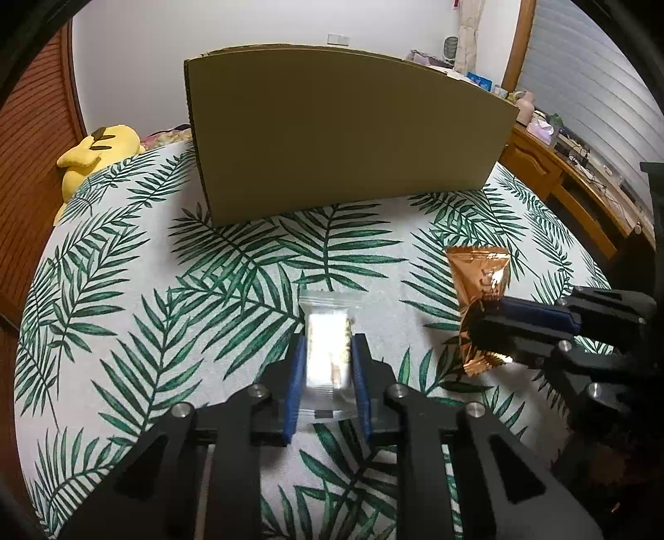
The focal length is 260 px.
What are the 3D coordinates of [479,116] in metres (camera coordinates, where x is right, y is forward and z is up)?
(0.135, 0.169, 0.145)

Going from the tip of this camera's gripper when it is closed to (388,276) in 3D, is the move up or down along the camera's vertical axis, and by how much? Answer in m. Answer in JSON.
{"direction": "up", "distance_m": 0.035}

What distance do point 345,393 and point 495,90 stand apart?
7.028ft

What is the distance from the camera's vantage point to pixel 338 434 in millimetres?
104

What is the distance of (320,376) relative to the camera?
0.362 feet

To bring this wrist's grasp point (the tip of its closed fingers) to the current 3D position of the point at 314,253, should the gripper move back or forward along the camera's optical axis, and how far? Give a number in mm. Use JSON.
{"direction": "forward", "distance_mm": 41}

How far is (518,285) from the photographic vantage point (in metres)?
0.179

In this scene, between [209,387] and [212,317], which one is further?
[212,317]

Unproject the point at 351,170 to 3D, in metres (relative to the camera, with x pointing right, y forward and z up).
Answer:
(0.016, 0.182, 0.080)

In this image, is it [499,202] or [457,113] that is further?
[499,202]

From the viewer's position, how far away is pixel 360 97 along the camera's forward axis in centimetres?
13.1

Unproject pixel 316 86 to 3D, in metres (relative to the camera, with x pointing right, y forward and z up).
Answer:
(-0.008, 0.117, 0.108)

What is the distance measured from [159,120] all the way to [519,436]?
7.137 feet

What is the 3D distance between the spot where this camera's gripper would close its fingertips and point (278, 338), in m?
0.028

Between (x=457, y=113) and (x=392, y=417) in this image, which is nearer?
(x=392, y=417)

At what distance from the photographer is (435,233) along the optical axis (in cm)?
20.2

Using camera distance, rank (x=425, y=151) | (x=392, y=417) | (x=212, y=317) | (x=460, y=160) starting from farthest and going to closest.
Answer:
(x=460, y=160) > (x=425, y=151) > (x=212, y=317) > (x=392, y=417)

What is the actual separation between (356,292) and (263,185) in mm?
96

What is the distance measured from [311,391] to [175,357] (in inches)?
3.01

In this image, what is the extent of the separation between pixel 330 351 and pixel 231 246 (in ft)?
0.334

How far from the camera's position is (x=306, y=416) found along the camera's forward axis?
0.108 meters

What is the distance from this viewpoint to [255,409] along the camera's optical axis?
7.2cm

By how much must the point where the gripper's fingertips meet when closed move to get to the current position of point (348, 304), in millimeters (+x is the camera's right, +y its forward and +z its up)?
(11, 16, 18)

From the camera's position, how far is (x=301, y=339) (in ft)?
0.378

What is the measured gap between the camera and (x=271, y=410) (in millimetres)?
73

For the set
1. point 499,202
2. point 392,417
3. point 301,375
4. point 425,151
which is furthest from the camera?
point 499,202

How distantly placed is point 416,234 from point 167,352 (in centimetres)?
19.4
